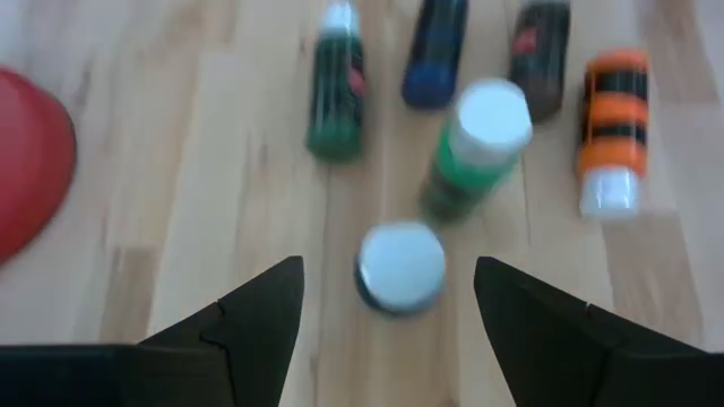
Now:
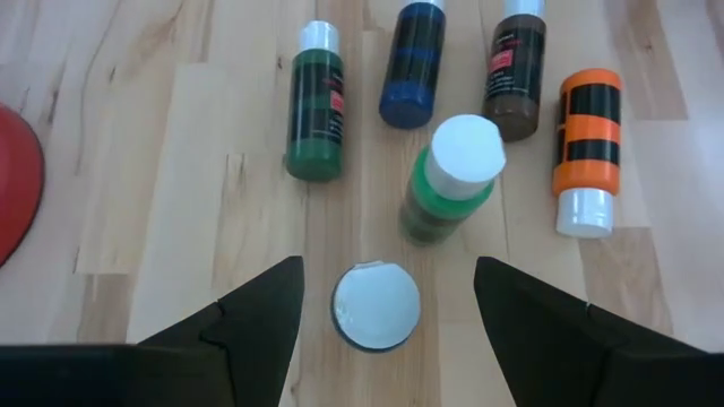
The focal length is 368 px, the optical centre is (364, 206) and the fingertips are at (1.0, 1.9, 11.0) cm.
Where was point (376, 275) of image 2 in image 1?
[402, 236]
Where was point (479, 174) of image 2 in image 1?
[505, 141]
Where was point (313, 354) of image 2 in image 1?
[332, 330]
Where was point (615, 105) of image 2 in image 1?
[643, 85]
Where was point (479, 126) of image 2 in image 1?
[505, 92]
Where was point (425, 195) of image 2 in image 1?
[449, 167]
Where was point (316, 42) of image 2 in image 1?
[337, 23]
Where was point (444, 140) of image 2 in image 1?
[470, 107]
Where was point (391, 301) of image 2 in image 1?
[418, 260]
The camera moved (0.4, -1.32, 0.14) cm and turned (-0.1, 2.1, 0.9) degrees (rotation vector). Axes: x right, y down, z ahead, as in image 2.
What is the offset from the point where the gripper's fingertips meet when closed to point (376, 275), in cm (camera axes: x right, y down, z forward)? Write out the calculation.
Match in image 1: (402, 236)
Lens distortion: small
Without the rotation = (402, 236) rotated by (0.1, -2.1, -0.9) degrees = (389, 235)
Parallax in y = 235 - 275 = -40 px
Pixels from centre = 235 - 206 = 29 px
Depth = (focal length * move down - pixels from centre * move ahead) / parallax = (368 * (-1.32) - 29 * 0.14) / (-40) = (-485.76 - 4.06) / (-40) = -489.82 / (-40) = 12.2 cm
Right of the camera = (x - centre x) * depth / focal length = (376 - 364) * 12.2 / 368 = 0.4 cm
Down from the camera = (y - centre y) * depth / focal length = (275 - 206) * 12.2 / 368 = 2.3 cm
Offset = (right, down, depth) - fingertips = (0.4, 2.3, 12.2) - (1.0, 1.9, 11.0) = (-0.6, 0.4, 1.2) cm
Is that point where the fingertips would close? maybe
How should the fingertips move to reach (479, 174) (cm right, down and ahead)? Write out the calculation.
Match in image 1: (505, 141)
Lens distortion: small
Without the rotation = (505, 141) rotated by (0.1, -2.1, -0.9) degrees = (489, 139)
Parallax in y = 139 - 174 = -35 px
Pixels from centre = 139 - 206 = -67 px
Depth = (focal length * move down - pixels from centre * move ahead) / parallax = (368 * (-1.32) - (-67) * 0.14) / (-35) = (-485.76 - (-9.38)) / (-35) = -476.38 / (-35) = 13.6 cm
Right of the camera = (x - centre x) * depth / focal length = (479 - 364) * 13.6 / 368 = 4.2 cm
Down from the camera = (y - centre y) * depth / focal length = (174 - 206) * 13.6 / 368 = -1.2 cm
Offset = (right, down, depth) - fingertips = (4.2, -1.2, 13.6) - (1.0, 1.9, 11.0) = (3.2, -3.1, 2.6) cm
Is that point where the fingertips would close? no
